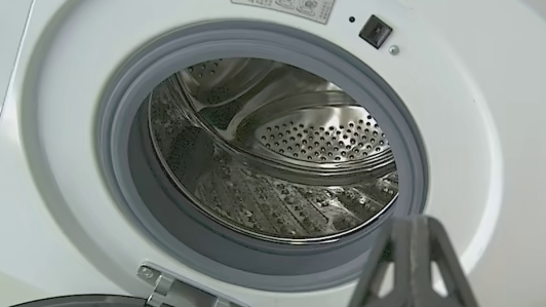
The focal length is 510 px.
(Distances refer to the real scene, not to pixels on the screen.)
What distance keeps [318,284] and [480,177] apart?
0.255 metres

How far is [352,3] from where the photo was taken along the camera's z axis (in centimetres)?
42.8

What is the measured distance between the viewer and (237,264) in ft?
2.142

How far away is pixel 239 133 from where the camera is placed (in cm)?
96.9

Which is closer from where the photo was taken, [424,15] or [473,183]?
[424,15]

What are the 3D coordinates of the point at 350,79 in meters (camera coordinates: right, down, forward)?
(0.069, -0.067, 0.465)

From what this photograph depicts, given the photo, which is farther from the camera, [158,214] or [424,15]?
[158,214]

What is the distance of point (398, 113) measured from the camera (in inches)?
18.57

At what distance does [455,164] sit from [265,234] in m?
0.303

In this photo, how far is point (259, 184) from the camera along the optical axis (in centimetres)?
96.8

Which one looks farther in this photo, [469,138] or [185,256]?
[185,256]

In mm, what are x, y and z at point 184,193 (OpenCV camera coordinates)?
(-109, 52, 685)

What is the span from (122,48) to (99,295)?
0.297 metres

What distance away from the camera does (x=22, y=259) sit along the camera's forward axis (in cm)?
66.9

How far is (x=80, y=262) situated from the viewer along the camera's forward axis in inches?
25.76

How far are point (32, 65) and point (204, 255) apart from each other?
26.6 centimetres

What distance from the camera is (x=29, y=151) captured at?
0.577 metres

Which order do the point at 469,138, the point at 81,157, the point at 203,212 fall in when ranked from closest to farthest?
the point at 469,138 → the point at 81,157 → the point at 203,212

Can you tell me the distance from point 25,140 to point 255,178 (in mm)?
462

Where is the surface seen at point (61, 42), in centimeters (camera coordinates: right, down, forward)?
(-17.8, -9.3, 50.6)

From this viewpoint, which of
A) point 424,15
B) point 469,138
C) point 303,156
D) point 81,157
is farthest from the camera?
point 303,156

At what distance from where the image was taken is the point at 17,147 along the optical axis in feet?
1.876

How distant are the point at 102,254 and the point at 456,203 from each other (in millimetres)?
422
